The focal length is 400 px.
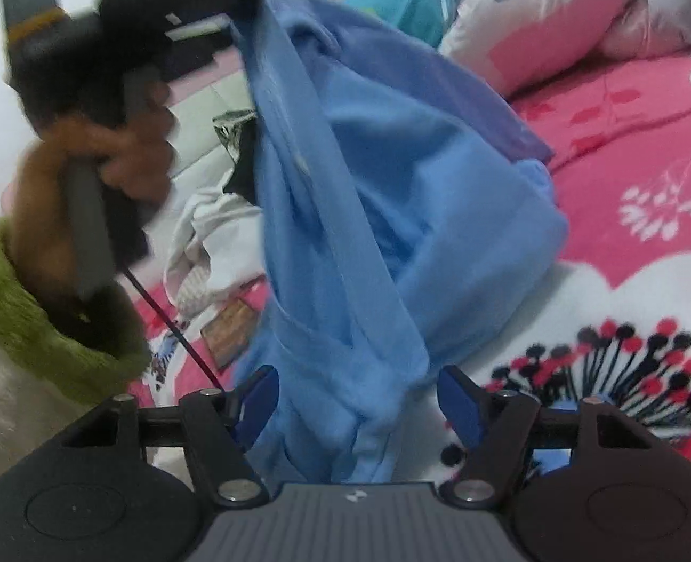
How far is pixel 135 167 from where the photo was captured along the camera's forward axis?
0.174 meters

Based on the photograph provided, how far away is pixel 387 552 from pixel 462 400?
0.066 meters

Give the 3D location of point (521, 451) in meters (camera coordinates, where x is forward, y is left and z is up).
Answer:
(0.067, -0.034, -0.033)

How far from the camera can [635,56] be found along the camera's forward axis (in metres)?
0.385

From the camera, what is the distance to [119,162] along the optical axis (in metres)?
0.168

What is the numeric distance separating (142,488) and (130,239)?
0.163 meters

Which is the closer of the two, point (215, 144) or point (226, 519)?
point (226, 519)

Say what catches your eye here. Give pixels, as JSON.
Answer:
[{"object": "pink floral bedspread", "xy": [670, 176]}, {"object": "light blue garment", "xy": [349, 208]}]

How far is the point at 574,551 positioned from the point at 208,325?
571mm

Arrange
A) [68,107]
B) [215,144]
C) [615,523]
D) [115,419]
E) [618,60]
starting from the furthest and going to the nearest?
[215,144]
[618,60]
[68,107]
[115,419]
[615,523]

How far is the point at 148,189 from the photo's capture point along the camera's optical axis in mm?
185

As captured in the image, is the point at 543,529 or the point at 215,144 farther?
the point at 215,144

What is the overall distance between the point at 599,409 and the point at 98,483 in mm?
108

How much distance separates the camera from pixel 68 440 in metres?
0.065

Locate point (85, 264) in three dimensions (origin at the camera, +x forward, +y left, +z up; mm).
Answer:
(173, 133, 10)

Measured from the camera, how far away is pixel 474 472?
0.062 meters

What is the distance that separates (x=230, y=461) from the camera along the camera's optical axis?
0.218ft

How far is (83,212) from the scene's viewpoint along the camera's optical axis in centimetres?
16.7
